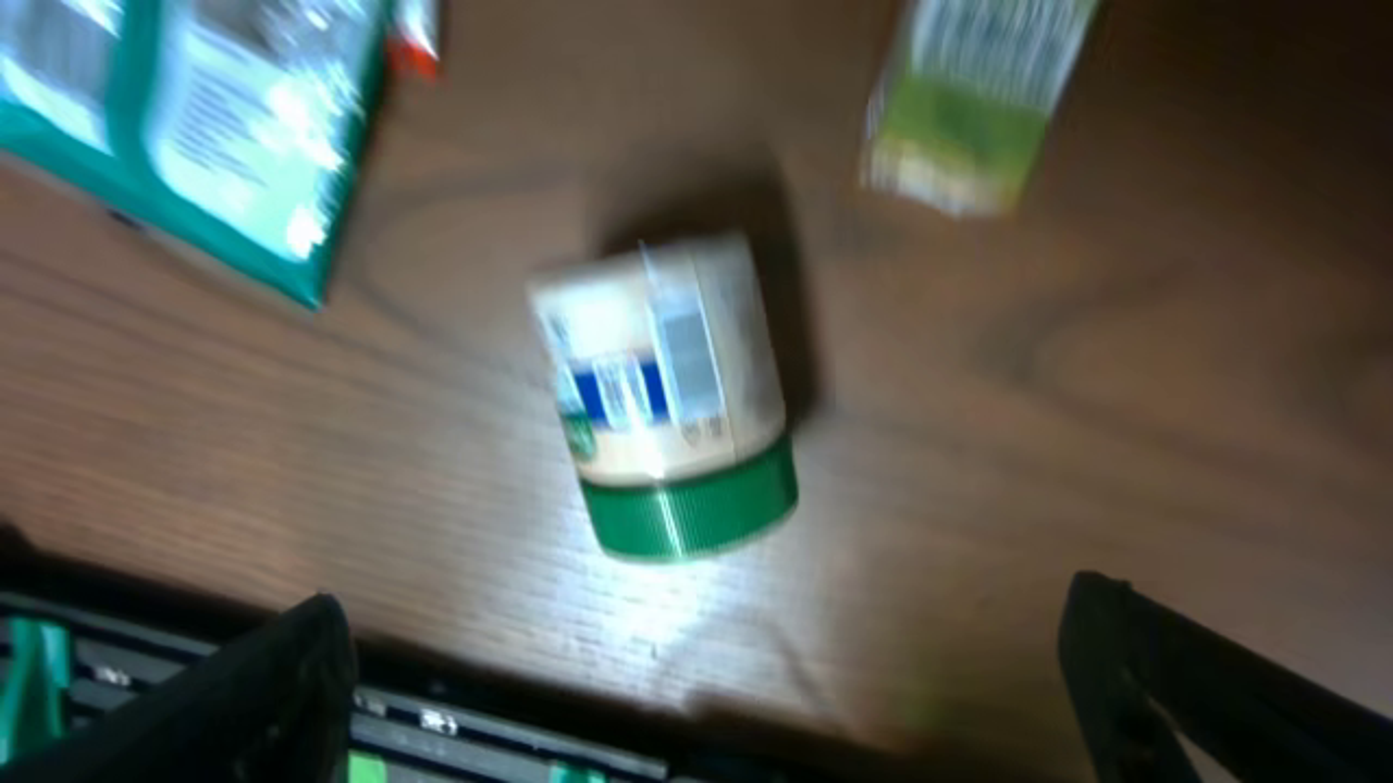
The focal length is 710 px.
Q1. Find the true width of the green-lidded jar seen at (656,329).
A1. About 61 mm.

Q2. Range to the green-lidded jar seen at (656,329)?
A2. About 181 mm.

